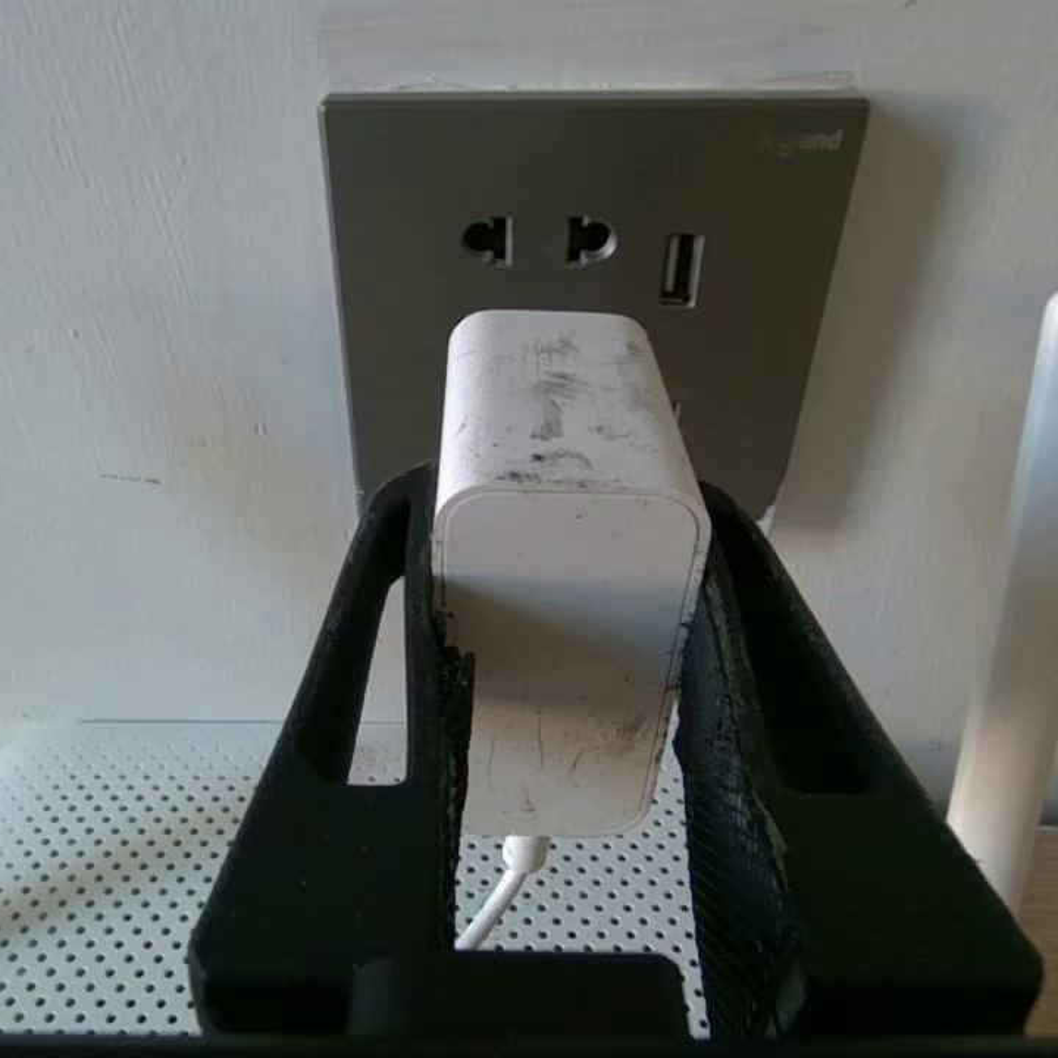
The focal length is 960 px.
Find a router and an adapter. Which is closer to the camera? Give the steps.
Router: pixel (118, 866), depth ≈ 22.9 cm
Adapter: pixel (565, 589), depth ≈ 10.2 cm
Depths: 10.2 < 22.9
Answer: adapter
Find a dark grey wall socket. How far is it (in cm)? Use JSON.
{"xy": [597, 178], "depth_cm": 16.5}
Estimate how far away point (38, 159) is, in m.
0.17
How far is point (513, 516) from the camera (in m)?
0.10
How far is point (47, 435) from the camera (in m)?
0.21
